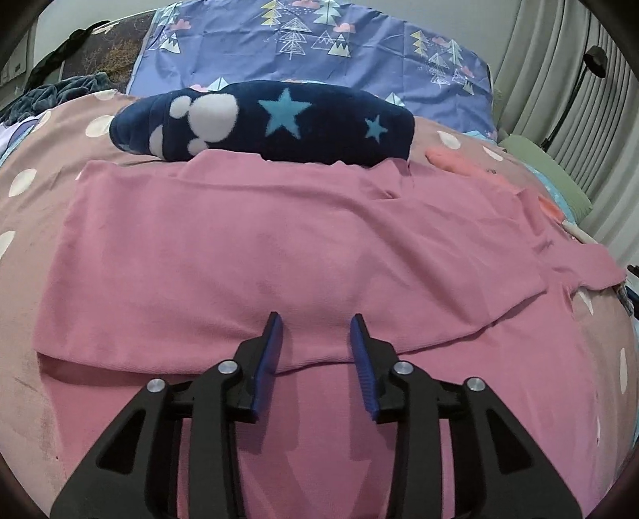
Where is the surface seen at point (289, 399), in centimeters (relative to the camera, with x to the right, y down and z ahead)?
(-1.2, 5.7, 8.9)

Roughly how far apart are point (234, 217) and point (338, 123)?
6.01 inches

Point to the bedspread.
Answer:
(35, 168)

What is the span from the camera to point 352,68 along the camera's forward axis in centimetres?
66.4

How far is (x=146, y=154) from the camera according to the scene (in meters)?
0.234

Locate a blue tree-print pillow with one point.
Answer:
(320, 43)

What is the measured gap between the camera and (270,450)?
7.4cm

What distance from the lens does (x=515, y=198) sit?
237mm

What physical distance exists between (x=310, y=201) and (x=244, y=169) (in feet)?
0.218

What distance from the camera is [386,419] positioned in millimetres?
64

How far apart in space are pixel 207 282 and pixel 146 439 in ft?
0.261

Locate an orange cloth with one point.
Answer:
(465, 164)

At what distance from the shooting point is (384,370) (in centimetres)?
7.8

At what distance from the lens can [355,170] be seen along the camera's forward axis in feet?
0.696

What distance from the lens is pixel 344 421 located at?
8.6 centimetres

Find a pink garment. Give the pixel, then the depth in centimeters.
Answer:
(260,248), 12.9 centimeters

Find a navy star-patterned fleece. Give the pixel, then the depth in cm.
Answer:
[264, 119], 21.7 cm

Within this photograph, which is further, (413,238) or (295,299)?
(413,238)

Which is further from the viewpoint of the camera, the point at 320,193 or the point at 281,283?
the point at 320,193

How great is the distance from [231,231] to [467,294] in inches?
5.89

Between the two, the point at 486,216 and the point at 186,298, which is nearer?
the point at 186,298

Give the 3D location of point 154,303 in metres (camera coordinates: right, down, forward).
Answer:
(-0.077, 0.021, 0.095)
